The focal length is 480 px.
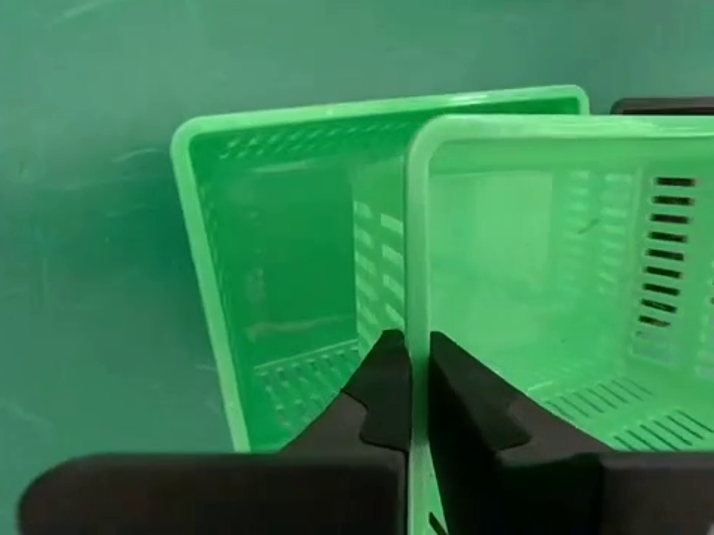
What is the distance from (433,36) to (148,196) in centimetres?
14.3

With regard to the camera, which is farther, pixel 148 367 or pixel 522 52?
pixel 522 52

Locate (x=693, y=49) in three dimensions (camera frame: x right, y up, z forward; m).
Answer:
(0.206, 0.133, 0.289)

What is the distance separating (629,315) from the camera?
199 mm

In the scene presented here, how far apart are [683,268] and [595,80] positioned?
5.17 inches

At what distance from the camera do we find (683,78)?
0.951 ft

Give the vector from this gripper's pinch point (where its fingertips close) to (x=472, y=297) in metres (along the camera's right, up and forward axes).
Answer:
(0.033, 0.008, 0.077)

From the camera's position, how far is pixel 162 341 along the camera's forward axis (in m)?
0.197

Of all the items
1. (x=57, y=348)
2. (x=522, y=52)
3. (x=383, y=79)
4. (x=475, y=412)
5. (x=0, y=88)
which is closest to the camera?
(x=475, y=412)

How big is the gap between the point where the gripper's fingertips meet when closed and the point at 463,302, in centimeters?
8.2

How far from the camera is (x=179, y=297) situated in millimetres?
197

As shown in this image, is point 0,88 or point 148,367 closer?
point 0,88

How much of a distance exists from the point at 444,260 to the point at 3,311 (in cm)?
16.0

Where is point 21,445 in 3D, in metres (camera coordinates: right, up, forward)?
(-0.128, -0.068, 0.183)

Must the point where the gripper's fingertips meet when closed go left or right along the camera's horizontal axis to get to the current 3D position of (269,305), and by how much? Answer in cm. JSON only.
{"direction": "left", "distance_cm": 4.8}

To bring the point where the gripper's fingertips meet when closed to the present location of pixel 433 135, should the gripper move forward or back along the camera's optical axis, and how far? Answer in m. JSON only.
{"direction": "back", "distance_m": 0.024}

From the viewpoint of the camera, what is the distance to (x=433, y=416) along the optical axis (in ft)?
0.278

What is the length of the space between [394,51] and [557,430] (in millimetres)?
192

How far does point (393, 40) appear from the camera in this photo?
212 millimetres

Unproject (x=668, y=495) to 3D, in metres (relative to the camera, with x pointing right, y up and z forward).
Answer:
(0.023, -0.017, 0.034)

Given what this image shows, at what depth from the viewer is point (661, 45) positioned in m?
0.277

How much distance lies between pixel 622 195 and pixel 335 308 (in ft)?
0.418

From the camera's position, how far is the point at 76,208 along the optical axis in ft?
0.578

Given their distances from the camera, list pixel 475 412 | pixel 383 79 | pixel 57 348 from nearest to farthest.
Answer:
pixel 475 412 < pixel 57 348 < pixel 383 79

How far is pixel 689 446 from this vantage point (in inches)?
6.36

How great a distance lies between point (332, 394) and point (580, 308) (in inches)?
4.32

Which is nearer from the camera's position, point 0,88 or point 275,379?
point 0,88
